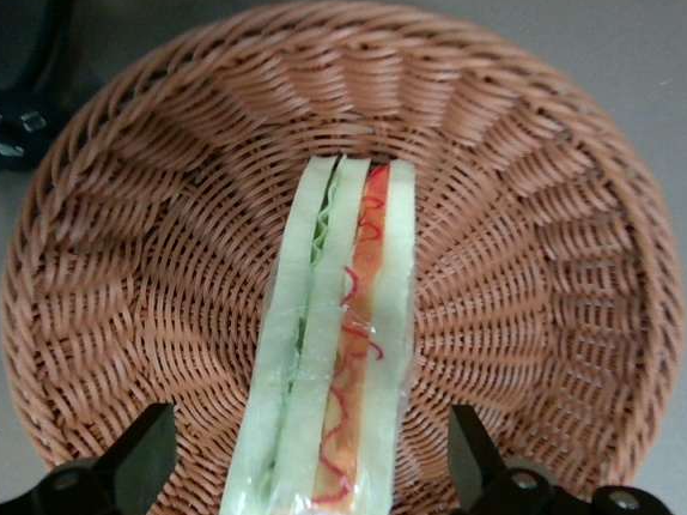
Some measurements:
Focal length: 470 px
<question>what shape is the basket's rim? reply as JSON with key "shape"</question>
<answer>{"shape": "round"}</answer>
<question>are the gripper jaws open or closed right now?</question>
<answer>The gripper jaws are open.</answer>
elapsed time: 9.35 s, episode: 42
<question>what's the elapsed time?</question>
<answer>9.35 s</answer>
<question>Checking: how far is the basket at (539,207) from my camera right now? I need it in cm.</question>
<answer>21.8</answer>
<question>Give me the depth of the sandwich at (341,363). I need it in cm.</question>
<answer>15.4</answer>
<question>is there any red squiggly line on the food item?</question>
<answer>Yes, there is.</answer>
